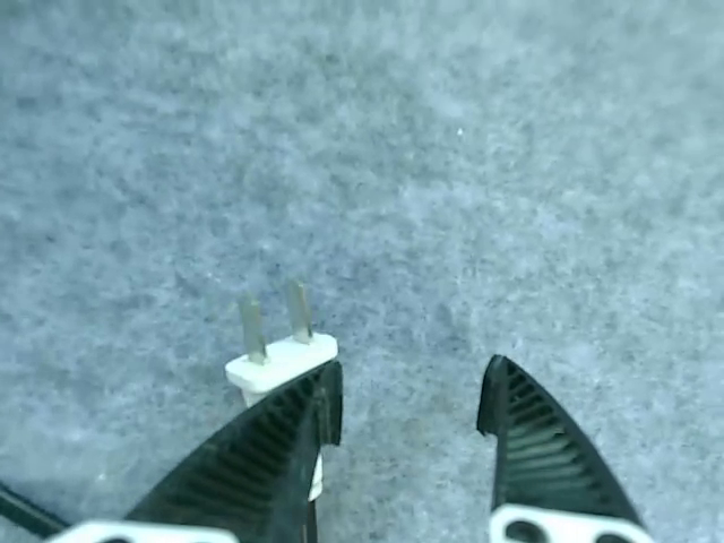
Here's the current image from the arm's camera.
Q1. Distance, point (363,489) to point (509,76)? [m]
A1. distance from point (363,489) to point (509,76) is roughly 0.108 meters

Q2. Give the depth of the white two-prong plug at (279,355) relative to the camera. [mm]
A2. Measured from the camera, the white two-prong plug at (279,355) is 118 millimeters away.

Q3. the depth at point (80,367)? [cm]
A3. Seen from the camera, point (80,367) lies at a depth of 11.5 centimeters.

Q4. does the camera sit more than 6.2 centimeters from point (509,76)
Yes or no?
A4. Yes.

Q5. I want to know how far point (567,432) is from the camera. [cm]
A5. The camera sees point (567,432) at a depth of 9.4 centimeters.

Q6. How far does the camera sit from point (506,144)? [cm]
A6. From where the picture was taken, point (506,144) is about 12.4 centimeters away.

